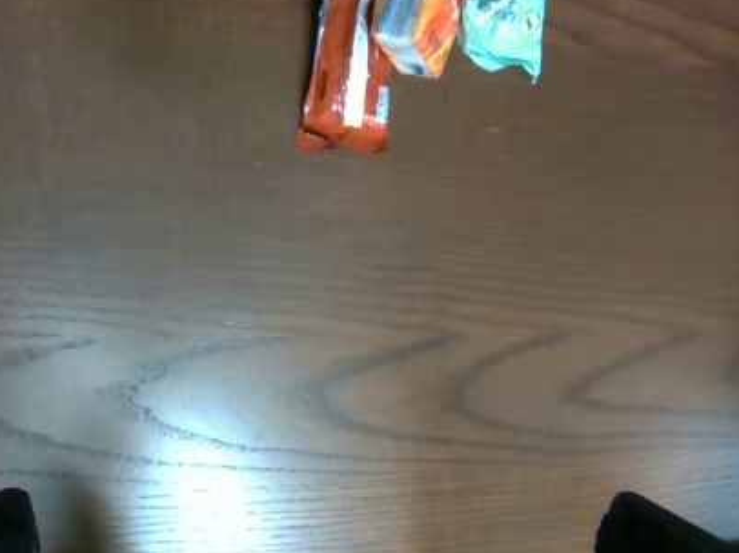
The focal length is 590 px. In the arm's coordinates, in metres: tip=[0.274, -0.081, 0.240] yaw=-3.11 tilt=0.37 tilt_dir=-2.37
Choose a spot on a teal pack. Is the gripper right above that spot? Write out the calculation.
Teal pack: pixel (501, 30)
Going straight down, the gripper lands at: (187, 283)
Gap right in the image ≈ 0.157 m
Gap up in the image ≈ 0.134 m
Image right, in the arm's axes = (cos(yaw), sin(yaw)) = (cos(-3.11), sin(-3.11)) = (-1.000, -0.032)
Image up, in the arm's axes = (-sin(yaw), cos(yaw)) = (0.032, -1.000)
Move = gap right × image right + gap up × image up = 0.157 × (-1.000, -0.032) + 0.134 × (0.032, -1.000) = (-0.153, -0.139) m
Goal = tip + move = (0.274, -0.081) + (-0.153, -0.139) = (0.121, -0.220) m
Distance to move = √((-0.153)² + (-0.139)²) = 0.207 m
Lined up (within 0.02 m)? 0.207 ≥ 0.02, so no
